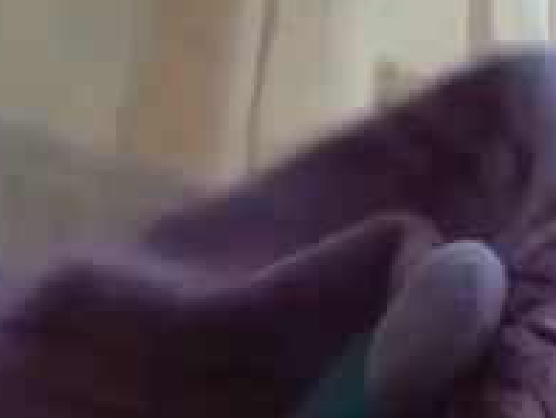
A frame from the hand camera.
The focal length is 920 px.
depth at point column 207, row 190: 0.296 meters
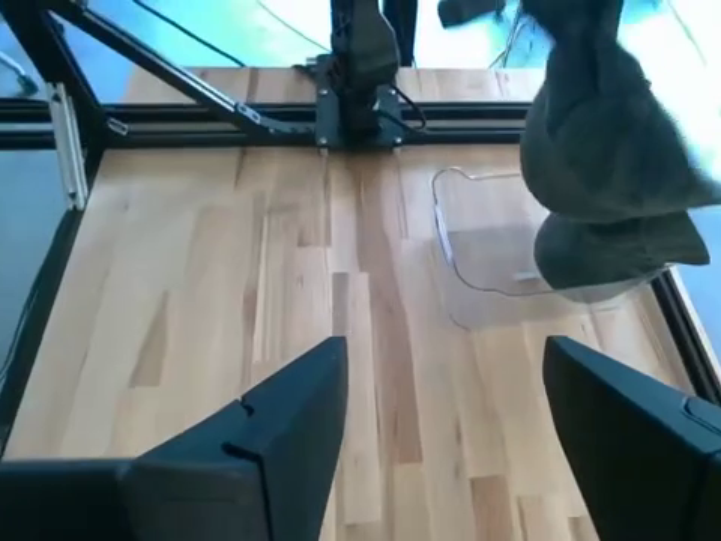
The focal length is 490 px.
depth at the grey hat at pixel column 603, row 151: 0.355 meters
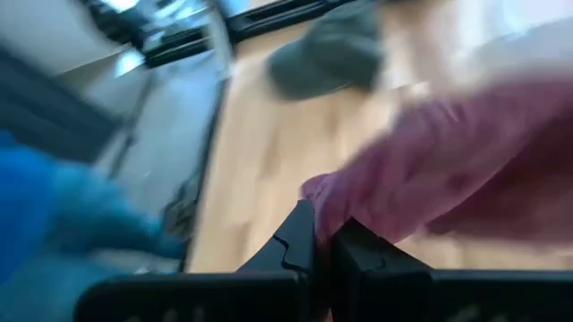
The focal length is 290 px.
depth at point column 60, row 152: 1.815 meters
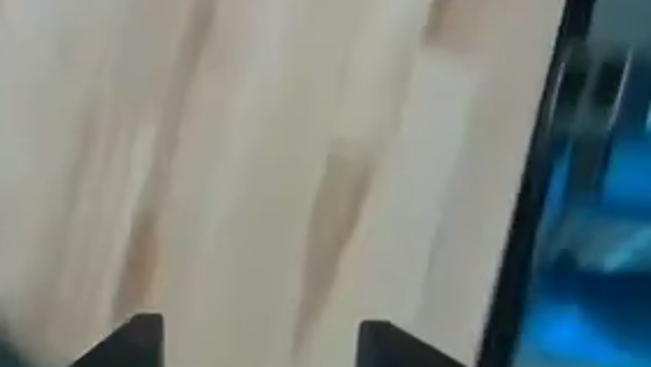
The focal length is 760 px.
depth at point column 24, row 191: 0.338 meters
